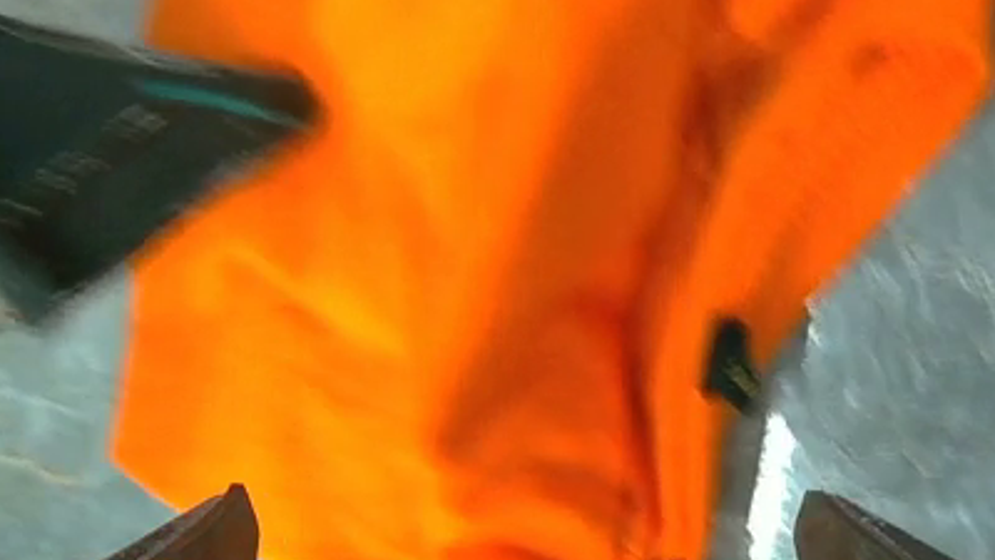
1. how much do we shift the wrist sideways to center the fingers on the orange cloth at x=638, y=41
Right: 2.2 cm.
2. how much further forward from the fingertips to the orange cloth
8.8 cm.
